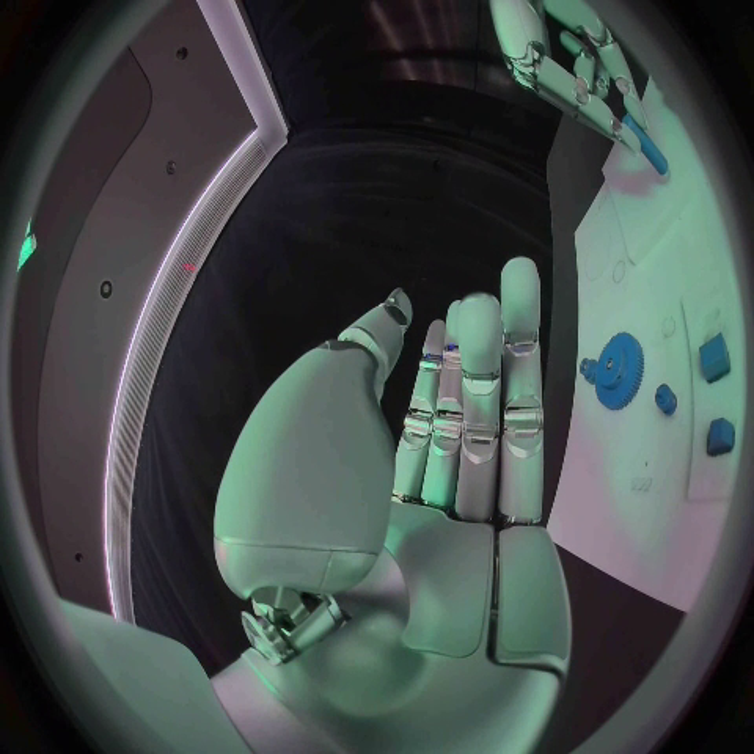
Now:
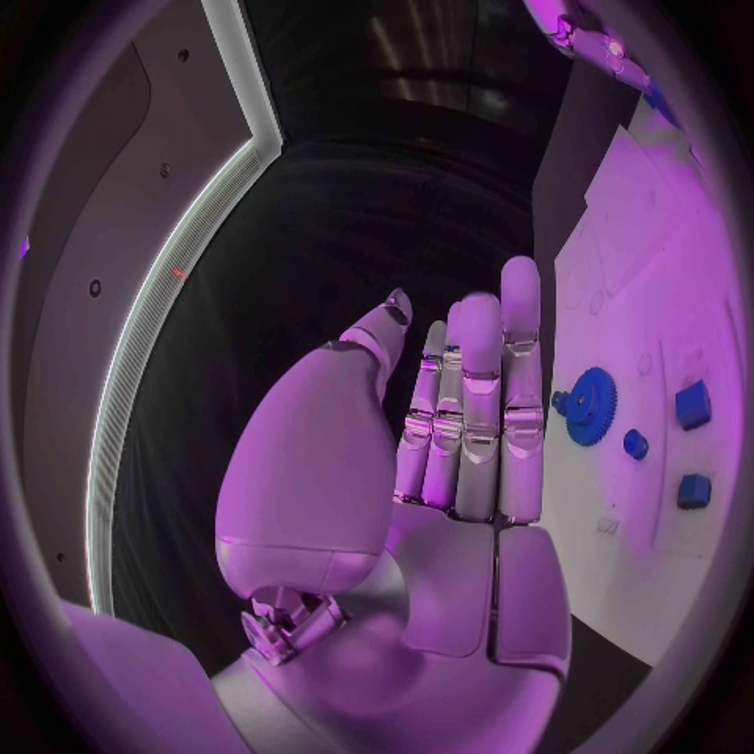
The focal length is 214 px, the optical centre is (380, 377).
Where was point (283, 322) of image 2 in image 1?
[298, 308]
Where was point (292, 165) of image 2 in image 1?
[299, 153]
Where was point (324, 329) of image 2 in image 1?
[340, 314]
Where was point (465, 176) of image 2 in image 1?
[476, 155]
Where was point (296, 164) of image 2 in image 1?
[302, 151]
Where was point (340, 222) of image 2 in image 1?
[351, 205]
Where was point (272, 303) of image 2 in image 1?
[286, 290]
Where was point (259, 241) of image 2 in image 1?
[270, 229]
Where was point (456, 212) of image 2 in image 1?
[468, 191]
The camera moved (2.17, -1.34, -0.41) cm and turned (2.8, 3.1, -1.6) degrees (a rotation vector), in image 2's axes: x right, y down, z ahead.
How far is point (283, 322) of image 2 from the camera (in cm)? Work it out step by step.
Match in image 1: (298, 308)
Lens distortion: too large to triangulate
Depth ≈ 72.3 cm
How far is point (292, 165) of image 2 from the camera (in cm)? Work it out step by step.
Match in image 1: (299, 153)
Lens distortion: too large to triangulate
Depth ≈ 106.9 cm
